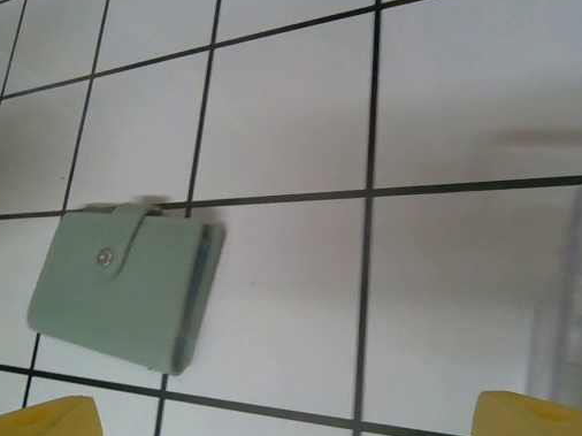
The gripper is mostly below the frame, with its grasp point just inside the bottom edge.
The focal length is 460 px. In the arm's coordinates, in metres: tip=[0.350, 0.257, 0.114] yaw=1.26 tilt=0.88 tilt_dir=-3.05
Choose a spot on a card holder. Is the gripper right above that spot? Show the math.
Card holder: at (127, 289)
Going straight down, the gripper lands at: (393, 408)
Gap right in the image ≈ -0.126 m
Gap up in the image ≈ 0.058 m
Image right, in the arm's axes = (cos(yaw), sin(yaw)) = (cos(1.26), sin(1.26)) = (0.306, 0.952)
Image up, in the arm's axes = (-sin(yaw), cos(yaw)) = (-0.952, 0.306)
Move = gap right · image right + gap up · image up = -0.126 · (0.306, 0.952) + 0.058 · (-0.952, 0.306) = (-0.094, -0.102) m
Target = tip + move = (0.350, 0.257) + (-0.094, -0.102) = (0.256, 0.155) m
Length of the move = √((-0.094)² + (-0.102)²) = 0.139 m
Lined up (within 0.02 m)? 0.139 ≥ 0.02, so no
